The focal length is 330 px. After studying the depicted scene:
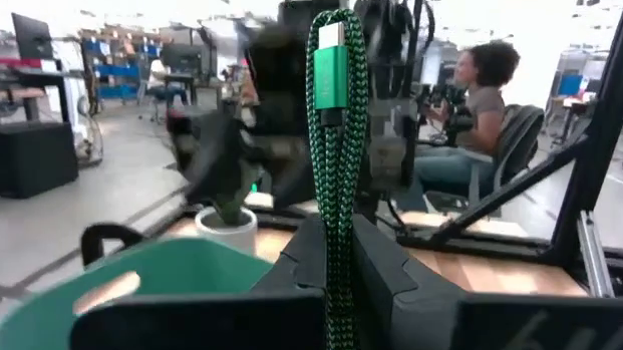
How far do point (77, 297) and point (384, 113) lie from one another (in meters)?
0.300

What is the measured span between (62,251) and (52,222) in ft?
1.587

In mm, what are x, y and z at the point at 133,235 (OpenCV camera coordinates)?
(-294, 99, 537)

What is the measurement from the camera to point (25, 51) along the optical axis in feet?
10.995

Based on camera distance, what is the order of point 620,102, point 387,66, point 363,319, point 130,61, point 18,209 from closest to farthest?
point 363,319
point 387,66
point 620,102
point 18,209
point 130,61

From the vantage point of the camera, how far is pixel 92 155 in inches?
142.74

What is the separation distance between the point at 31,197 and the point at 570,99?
6.369 metres

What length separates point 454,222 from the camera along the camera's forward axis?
1.944ft

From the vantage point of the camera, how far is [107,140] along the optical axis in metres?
4.624

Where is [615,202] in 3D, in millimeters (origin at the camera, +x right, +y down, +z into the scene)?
(2922, 260, 3050)

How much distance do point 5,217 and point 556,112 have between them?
6.240 meters

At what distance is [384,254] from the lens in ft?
0.251

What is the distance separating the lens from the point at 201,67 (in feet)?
16.562

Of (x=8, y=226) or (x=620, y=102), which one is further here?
(x=8, y=226)

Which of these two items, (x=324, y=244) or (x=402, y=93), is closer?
(x=324, y=244)

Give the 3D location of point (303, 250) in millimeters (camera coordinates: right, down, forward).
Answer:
(-2, 18, 79)

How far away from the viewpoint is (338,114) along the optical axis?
3.83 inches

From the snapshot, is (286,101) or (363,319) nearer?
(363,319)

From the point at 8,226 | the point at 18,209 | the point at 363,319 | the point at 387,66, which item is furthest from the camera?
the point at 18,209

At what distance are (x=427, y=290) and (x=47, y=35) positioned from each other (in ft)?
15.629

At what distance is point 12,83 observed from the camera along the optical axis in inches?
126.69

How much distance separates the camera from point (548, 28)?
4116 millimetres

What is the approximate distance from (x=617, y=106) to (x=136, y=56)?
5.671 metres
